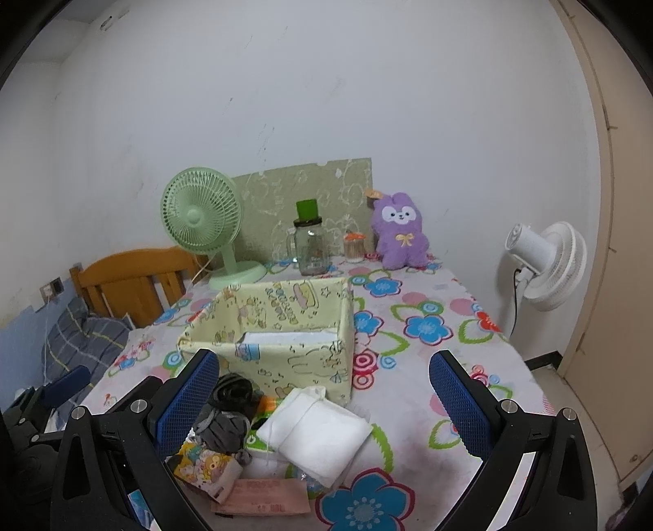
please estimate depth for the grey drawstring pouch
Use inches. Roughly is fine.
Answer: 8 inches
The cartoon-print pack — depth, in inches? Roughly is fine.
Answer: 6 inches
Pick the farther one: the purple plush rabbit or the pale yellow cartoon-print fabric box.
Answer: the purple plush rabbit
Is the breadth of the purple plush rabbit smaller than 9.6 inches?
Answer: yes
